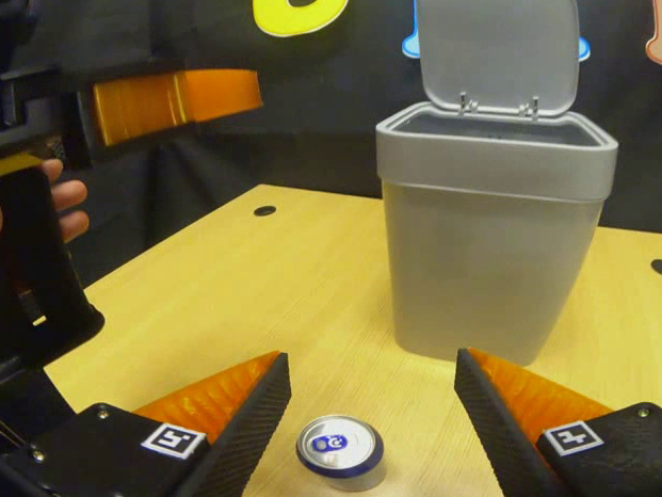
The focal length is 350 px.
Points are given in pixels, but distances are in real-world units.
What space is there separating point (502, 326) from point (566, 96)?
30.4cm

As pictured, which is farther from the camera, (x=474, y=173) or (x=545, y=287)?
(x=545, y=287)

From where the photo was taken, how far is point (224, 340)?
42.9cm

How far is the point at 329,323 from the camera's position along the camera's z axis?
1.456 feet

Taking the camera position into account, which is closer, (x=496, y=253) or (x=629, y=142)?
(x=496, y=253)

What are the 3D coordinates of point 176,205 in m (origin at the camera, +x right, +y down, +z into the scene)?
(-0.536, -0.154, 1.080)

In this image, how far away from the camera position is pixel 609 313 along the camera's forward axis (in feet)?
1.189

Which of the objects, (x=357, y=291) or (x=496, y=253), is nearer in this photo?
(x=496, y=253)

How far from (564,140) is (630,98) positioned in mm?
337

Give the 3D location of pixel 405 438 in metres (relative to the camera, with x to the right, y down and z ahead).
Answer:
(0.065, 0.216, 0.282)

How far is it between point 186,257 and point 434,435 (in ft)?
1.779

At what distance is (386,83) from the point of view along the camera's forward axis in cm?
61.3

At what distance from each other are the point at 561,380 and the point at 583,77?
0.569m

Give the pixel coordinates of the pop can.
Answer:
(341, 448)

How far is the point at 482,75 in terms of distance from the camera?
12.57 inches

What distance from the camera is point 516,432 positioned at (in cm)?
7.8

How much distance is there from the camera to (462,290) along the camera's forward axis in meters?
0.293

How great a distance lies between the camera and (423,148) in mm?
233
